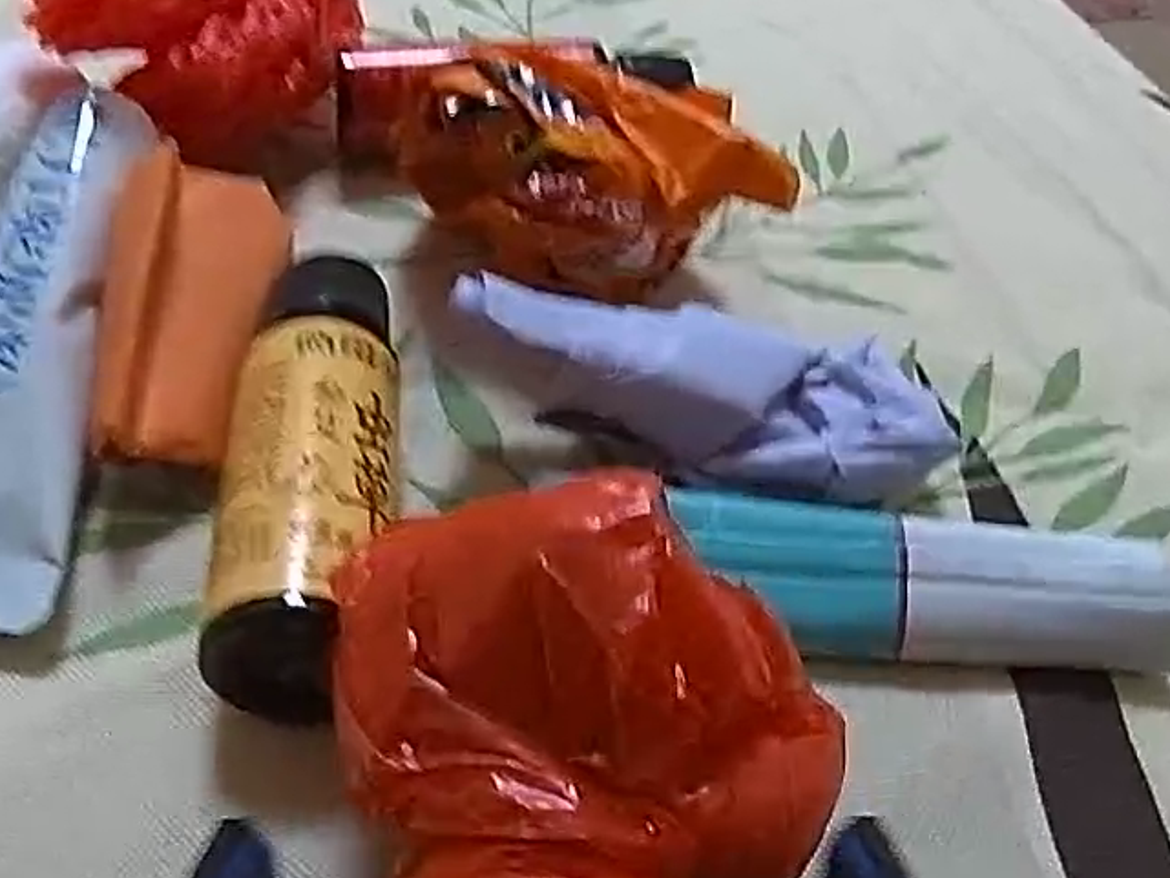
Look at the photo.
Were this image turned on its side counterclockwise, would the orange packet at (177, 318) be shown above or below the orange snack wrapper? Below
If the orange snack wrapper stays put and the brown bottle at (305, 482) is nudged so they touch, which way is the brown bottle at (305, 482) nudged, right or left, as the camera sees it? Right
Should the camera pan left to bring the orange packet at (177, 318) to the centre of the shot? Yes
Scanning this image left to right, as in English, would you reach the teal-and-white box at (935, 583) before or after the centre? After
